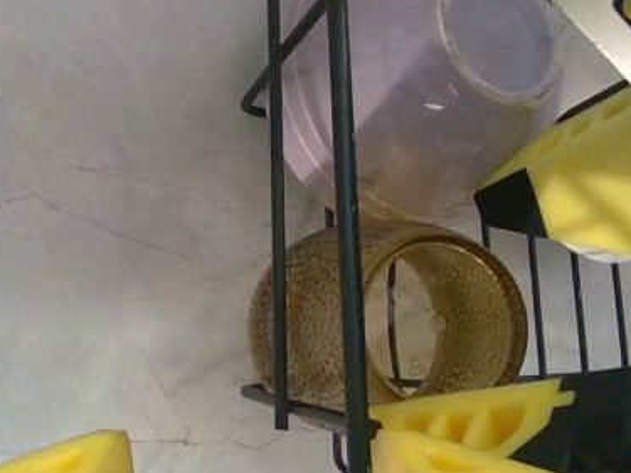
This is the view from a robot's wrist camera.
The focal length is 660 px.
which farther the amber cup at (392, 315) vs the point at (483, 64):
The amber cup at (392, 315)
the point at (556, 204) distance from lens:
22 centimeters
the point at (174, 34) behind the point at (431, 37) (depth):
5 centimeters
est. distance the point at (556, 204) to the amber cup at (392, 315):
9 centimeters
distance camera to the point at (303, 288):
20 centimeters
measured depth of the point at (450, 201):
23 centimeters
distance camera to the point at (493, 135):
22 centimeters
